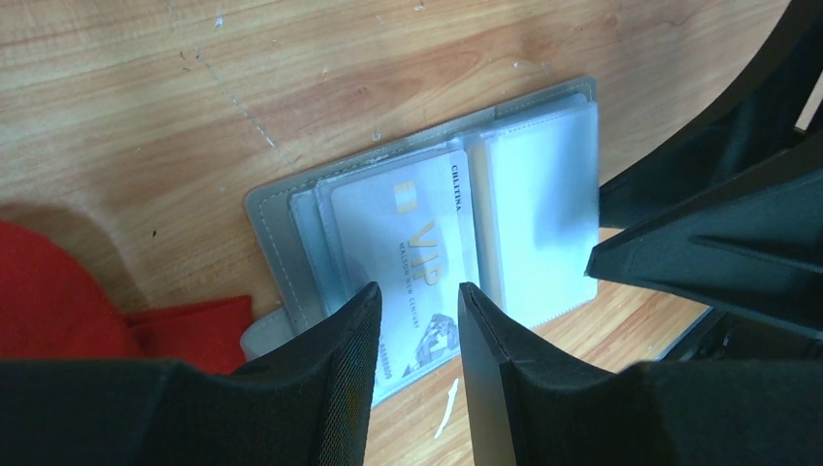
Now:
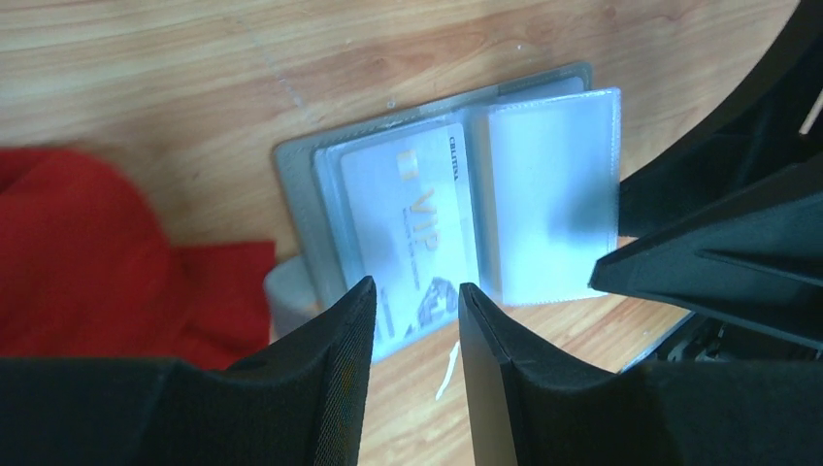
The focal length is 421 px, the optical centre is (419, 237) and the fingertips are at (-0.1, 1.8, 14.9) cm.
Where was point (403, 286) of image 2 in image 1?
[400, 325]
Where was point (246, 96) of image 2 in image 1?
[211, 139]
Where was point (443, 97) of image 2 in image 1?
[433, 125]
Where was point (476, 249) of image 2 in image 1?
[478, 279]
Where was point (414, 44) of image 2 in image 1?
[400, 69]
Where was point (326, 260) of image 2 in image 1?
[311, 310]
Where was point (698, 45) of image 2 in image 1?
[704, 48]
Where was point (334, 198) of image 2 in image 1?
[322, 239]
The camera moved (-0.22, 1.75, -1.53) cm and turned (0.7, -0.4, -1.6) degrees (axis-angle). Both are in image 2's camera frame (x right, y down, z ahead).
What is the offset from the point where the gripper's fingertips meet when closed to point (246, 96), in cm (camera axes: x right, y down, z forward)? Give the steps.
Match in image 1: (211, 139)
Lens distortion: small
With the camera's turn undone = (211, 139) rotated by (-0.7, 0.4, 1.6) degrees = (218, 139)
Disparity in y = 139 - 96 = 43 px
Pixels from centre = 139 - 237 = -98 px
Depth = (focal length * move down - pixels from centre * move ahead) / disparity = (421 * 1.75 - (-98) * (-1.53)) / 43 = (736.75 - 149.94) / 43 = 586.81 / 43 = 13.6 cm
Right of the camera = (x - centre x) * depth / focal length = (246 - 419) * 13.6 / 421 = -5.6 cm
Down from the camera = (y - centre y) * depth / focal length = (96 - 237) * 13.6 / 421 = -4.6 cm
From the fingertips = (right, down, depth) - fingertips = (-5.6, -4.6, 13.6) - (-0.1, 1.8, 14.9) = (-5.5, -6.4, -1.3) cm
Between the fingers? no
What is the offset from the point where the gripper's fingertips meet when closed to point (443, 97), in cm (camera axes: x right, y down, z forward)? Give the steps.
Match in image 1: (433, 125)
Lens distortion: small
With the camera's turn undone = (433, 125) rotated by (-0.7, 0.4, 1.6) degrees = (439, 131)
Disparity in y = 131 - 97 = 34 px
Pixels from centre = 131 - 237 = -106 px
Depth = (focal length * move down - pixels from centre * move ahead) / disparity = (421 * 1.75 - (-106) * (-1.53)) / 34 = (736.75 - 162.18) / 34 = 574.57 / 34 = 16.9 cm
Right of the camera = (x - centre x) * depth / focal length = (443 - 419) * 16.9 / 421 = 1.0 cm
Down from the camera = (y - centre y) * depth / focal length = (97 - 237) * 16.9 / 421 = -5.6 cm
From the fingertips = (right, down, depth) - fingertips = (1.0, -5.6, 16.9) - (-0.1, 1.8, 14.9) = (1.1, -7.4, 2.0) cm
Between the fingers? no
